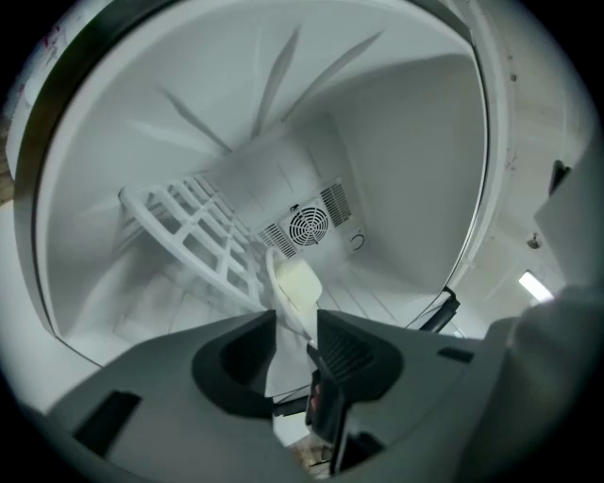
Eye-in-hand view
[request] Depth reading at point (300, 141)? Answer in a sentence.
[reply] The depth at point (300, 141) is 19.5cm.
[request] Estimate the true distance between point (300, 141) and point (428, 297). Answer in a sentence.
[reply] The real-world distance between point (300, 141) and point (428, 297) is approximately 38.1cm.
[request] When you look at this photo, can you tell me which of the two, point (364, 241) or point (391, 193), is positioned farther away from the camera that took it? Answer in a sentence.
[reply] In terms of distance to the camera, between point (364, 241) and point (391, 193) the larger belongs to point (364, 241).
[request] From the camera, how far is point (348, 158)? Answer in a sentence.
[reply] Point (348, 158) sits 23.3cm from the camera.
[request] What is the depth value of point (428, 297)? Answer in a sentence.
[reply] Point (428, 297) has a depth from the camera of 22.5cm.
[request] How far off is point (184, 179) from whoever took this picture? Answer in a sentence.
[reply] The depth of point (184, 179) is 10.1cm.
